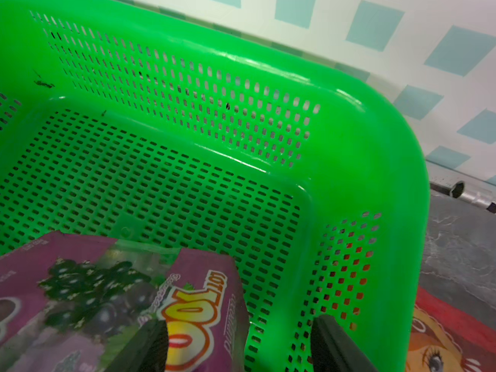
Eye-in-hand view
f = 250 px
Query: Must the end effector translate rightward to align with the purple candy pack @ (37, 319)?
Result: No.
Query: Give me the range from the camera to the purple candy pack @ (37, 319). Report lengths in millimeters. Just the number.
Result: 111
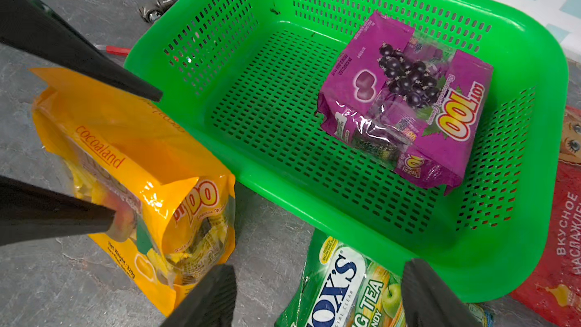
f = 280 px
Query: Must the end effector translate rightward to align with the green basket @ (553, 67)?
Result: Yes.
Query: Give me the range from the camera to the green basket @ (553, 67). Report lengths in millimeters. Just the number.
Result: 249
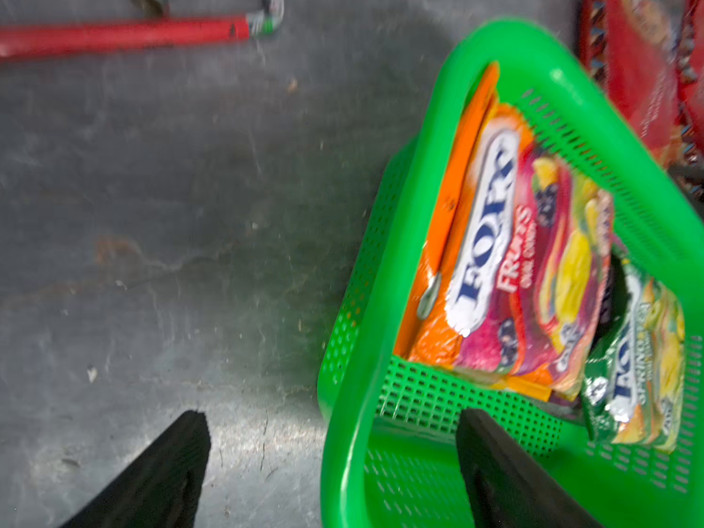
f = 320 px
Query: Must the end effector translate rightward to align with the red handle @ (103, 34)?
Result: No.
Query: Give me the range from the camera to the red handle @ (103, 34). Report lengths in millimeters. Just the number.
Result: 155
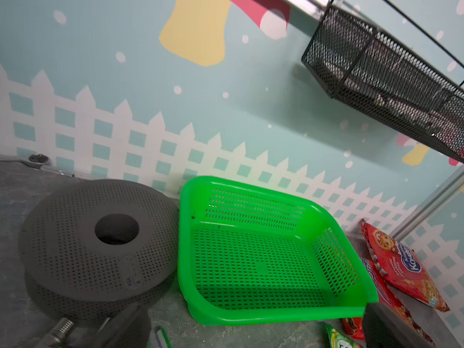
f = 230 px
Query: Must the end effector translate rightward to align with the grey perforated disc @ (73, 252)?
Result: No.
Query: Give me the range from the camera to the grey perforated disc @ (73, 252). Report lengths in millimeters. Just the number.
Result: 279
